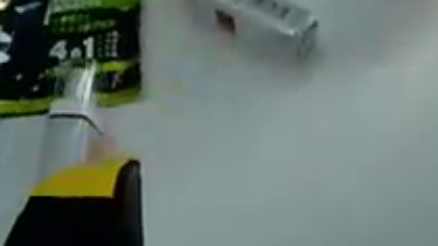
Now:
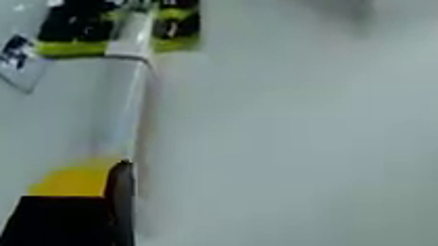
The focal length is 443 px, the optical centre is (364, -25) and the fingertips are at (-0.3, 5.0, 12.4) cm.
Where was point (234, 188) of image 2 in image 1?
[185, 242]
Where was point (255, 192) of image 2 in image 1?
out of view
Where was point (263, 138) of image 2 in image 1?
[210, 190]
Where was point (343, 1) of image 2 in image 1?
[281, 42]
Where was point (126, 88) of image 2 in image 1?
[69, 148]
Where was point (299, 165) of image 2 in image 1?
[247, 216]
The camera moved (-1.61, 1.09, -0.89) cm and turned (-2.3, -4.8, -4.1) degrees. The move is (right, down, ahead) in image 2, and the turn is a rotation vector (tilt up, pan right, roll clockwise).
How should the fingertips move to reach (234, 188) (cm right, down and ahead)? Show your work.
Match in image 1: (185, 242)
Lens distortion: too large to triangulate
Depth ≈ 19.3 cm
Right of the camera ≈ -6.4 cm
Down from the camera ≈ 10.5 cm
Offset = (right, down, depth) − fingertips = (-6.4, 10.5, 19.3) − (-0.3, 5.0, 12.4) = (-6.1, 5.5, 6.9) cm
Would closing now pinch that exact spot? no
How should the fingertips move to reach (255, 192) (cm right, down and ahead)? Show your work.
Match in image 1: out of view, so can't triangulate
Depth ≈ 19.3 cm
Right of the camera ≈ -5.4 cm
Down from the camera ≈ 10.6 cm
Offset = (right, down, depth) − fingertips = (-5.4, 10.6, 19.3) − (-0.3, 5.0, 12.4) = (-5.1, 5.6, 6.9) cm
Would closing now pinch that exact spot? no
